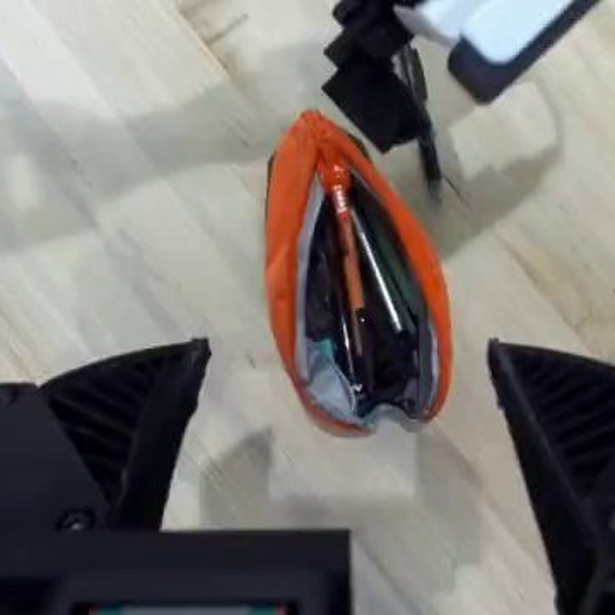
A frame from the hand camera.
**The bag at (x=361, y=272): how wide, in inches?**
4.4 in.

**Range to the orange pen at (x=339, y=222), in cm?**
40.9 cm.

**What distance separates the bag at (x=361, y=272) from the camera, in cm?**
43.9 cm.

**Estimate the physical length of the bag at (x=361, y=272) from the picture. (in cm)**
20.2 cm.

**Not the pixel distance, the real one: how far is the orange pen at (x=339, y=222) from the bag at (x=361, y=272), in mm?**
45 mm.

